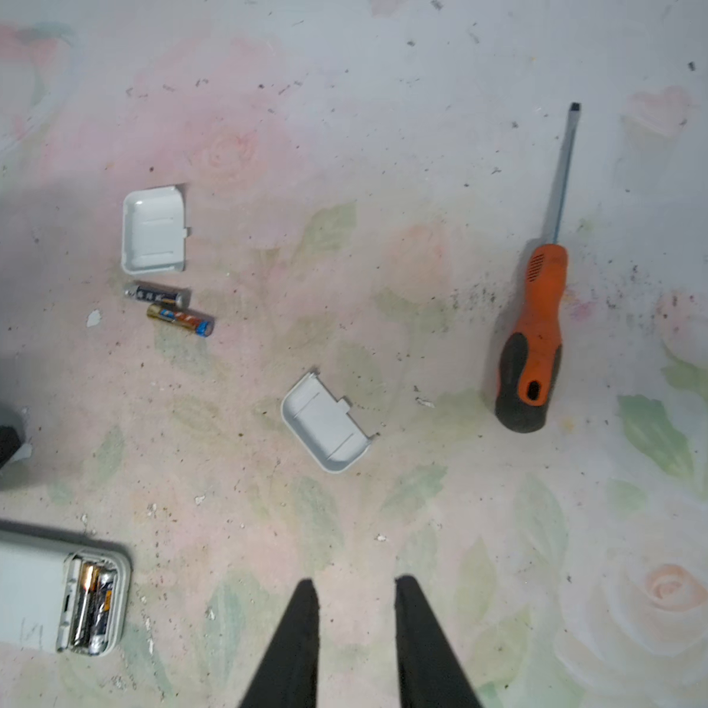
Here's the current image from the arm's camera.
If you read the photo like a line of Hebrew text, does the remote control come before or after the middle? After
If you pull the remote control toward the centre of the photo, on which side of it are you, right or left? Right
